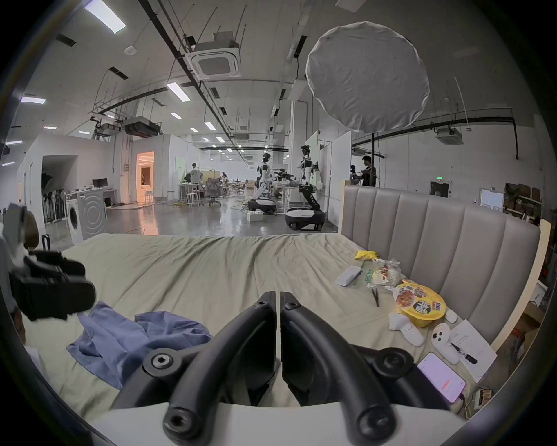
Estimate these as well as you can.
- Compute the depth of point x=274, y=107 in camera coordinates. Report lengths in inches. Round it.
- 234 inches or so.
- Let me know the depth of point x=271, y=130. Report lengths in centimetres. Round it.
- 682 centimetres.
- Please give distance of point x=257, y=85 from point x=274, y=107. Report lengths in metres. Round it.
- ~1.25 metres
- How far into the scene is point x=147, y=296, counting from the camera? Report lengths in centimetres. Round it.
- It's roughly 38 centimetres from the lens.
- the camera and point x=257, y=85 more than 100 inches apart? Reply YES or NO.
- YES.
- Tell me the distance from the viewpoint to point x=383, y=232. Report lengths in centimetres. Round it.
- I'd say 70 centimetres.
